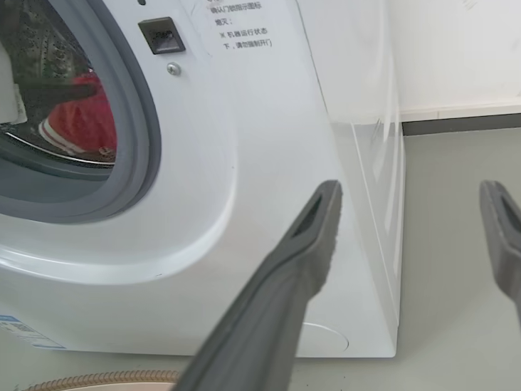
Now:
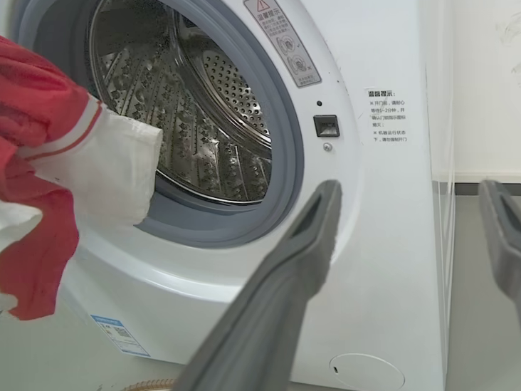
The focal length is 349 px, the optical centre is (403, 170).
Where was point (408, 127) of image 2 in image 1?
[268, 21]
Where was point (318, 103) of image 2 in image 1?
[140, 1]
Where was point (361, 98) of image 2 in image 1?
out of view
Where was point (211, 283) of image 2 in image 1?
[95, 263]
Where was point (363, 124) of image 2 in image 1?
[201, 23]
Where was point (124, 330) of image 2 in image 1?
[23, 325]
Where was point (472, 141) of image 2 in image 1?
[418, 73]
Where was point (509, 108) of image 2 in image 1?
[456, 31]
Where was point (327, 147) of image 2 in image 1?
[173, 70]
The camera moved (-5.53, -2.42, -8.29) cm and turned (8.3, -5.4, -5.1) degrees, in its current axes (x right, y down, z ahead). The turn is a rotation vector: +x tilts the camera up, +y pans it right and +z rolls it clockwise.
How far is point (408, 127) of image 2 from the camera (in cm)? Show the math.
Match in image 1: (268, 21)
Lens distortion: small
Without the rotation = (268, 21) rotated by (-8.3, 5.4, 5.1) degrees = (321, 72)
Disparity in x = 321 − 408 = -87 px
Pixels from centre = 321 − 403 = -82 px
Depth = (focal length × move right − pixels from centre × move ahead) ÷ disparity = (349 × (-5.53) − (-82) × (-8.29)) ÷ (-87) = (-1929.97 − 679.78) ÷ (-87) = -2609.75 ÷ (-87) = 30.0 cm
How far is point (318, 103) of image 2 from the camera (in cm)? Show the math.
Match in image 1: (140, 1)
Lens distortion: too large to triangulate
Depth ≈ 32.2 cm
